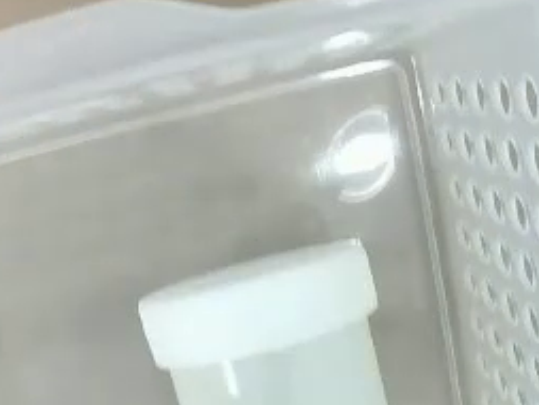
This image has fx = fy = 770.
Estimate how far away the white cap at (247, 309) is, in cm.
16.1
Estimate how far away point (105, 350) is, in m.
0.204
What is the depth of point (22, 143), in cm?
18.5
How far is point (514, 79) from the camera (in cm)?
13.6
